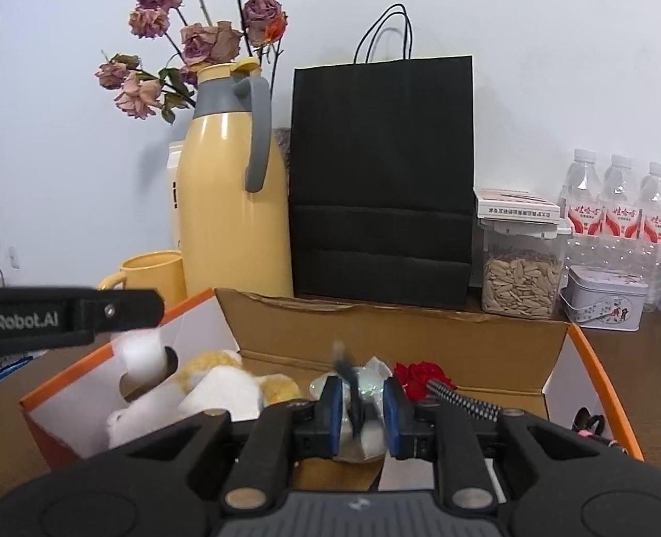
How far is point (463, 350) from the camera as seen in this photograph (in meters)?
0.29

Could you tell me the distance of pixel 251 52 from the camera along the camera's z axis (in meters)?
0.45

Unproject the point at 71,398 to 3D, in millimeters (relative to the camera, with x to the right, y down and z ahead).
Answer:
(-173, 81, 201)

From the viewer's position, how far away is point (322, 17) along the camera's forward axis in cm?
55.0

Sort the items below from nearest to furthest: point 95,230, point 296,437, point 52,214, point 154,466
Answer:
point 154,466, point 296,437, point 95,230, point 52,214

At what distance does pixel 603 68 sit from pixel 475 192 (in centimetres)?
30.7

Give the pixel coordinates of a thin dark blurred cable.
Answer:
(353, 387)

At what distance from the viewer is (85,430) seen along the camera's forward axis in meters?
0.20

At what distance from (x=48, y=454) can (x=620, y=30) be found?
0.79 metres

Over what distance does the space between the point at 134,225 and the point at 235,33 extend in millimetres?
559

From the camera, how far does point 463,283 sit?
0.47m

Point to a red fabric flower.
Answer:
[422, 377]

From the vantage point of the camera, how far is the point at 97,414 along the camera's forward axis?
216 mm

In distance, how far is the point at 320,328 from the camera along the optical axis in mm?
334

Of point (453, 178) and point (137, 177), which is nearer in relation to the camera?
point (453, 178)

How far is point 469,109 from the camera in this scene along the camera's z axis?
0.41 m

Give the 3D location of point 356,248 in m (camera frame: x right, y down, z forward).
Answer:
(0.034, -0.026, 0.517)

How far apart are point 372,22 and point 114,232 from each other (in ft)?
2.48
